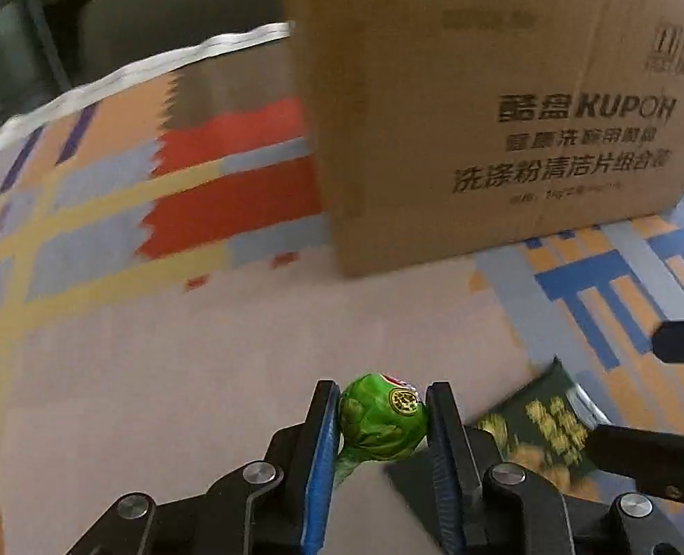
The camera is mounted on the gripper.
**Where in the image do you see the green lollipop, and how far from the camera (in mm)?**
[385, 419], 102 millimetres

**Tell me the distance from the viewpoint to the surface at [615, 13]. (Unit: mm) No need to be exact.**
Roughly 108 millimetres.

